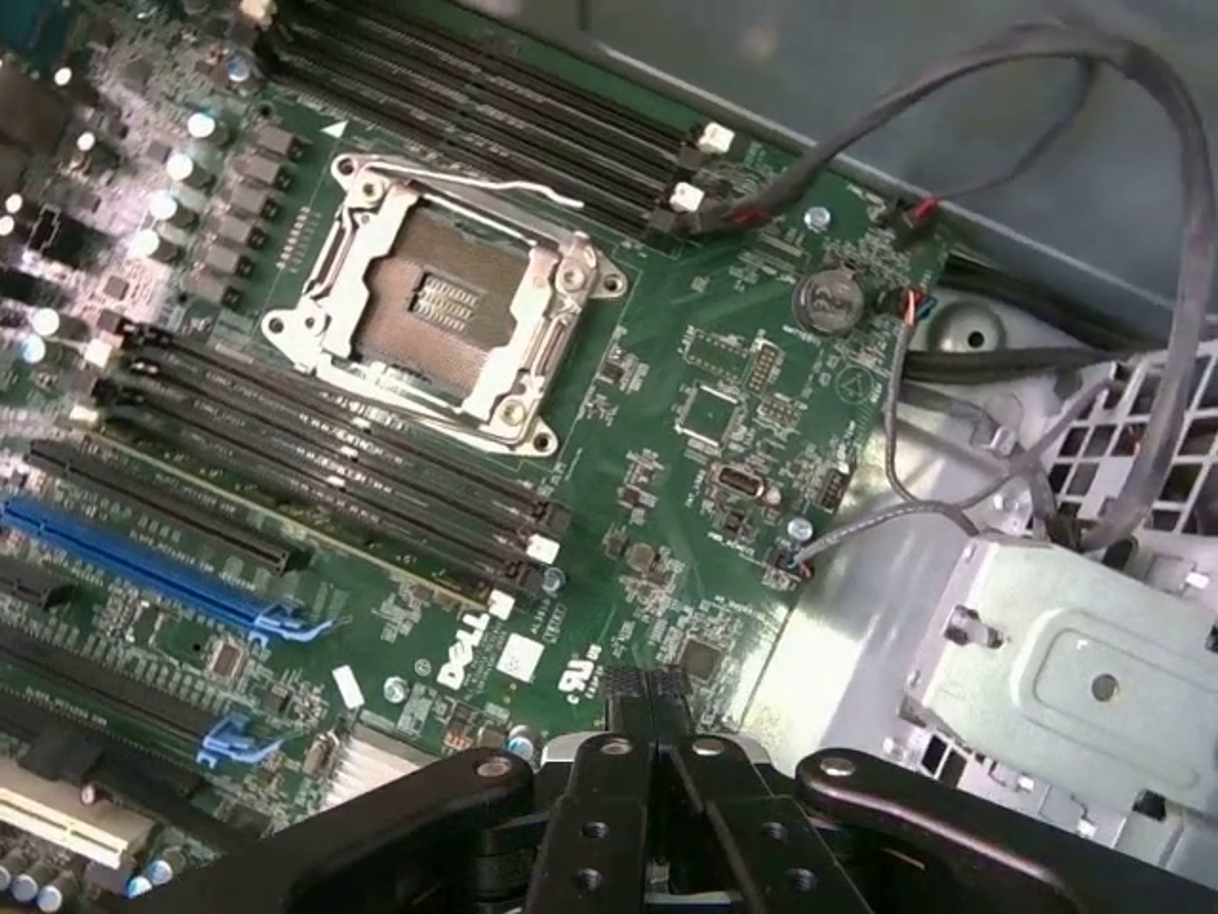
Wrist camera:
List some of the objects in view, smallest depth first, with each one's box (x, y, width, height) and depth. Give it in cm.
black cable: [679, 23, 539, 527]; 15.0 cm
black cable: [933, 61, 167, 143]; 16.8 cm
black RAM slot: [0, 689, 249, 164]; 22.2 cm
blue expansion slot: [0, 497, 333, 149]; 23.3 cm
black RAM slot: [27, 440, 277, 135]; 23.3 cm
green computer motherboard: [0, 0, 948, 832]; 23.4 cm
black RAM slot: [154, 354, 375, 194]; 23.8 cm
black RAM slot: [358, 0, 331, 149]; 23.8 cm
black RAM slot: [297, 0, 382, 192]; 23.8 cm
black RAM slot: [0, 623, 215, 120]; 23.9 cm
black RAM slot: [270, 40, 381, 196]; 23.9 cm
black RAM slot: [293, 27, 379, 184]; 23.9 cm
black RAM slot: [112, 388, 428, 204]; 23.9 cm
black RAM slot: [107, 415, 433, 187]; 24.0 cm
silver CPU socket: [261, 154, 365, 303]; 24.1 cm
black RAM slot: [105, 312, 464, 223]; 24.2 cm
black cable: [902, 347, 227, 38]; 25.5 cm
black cable: [938, 255, 225, 97]; 25.9 cm

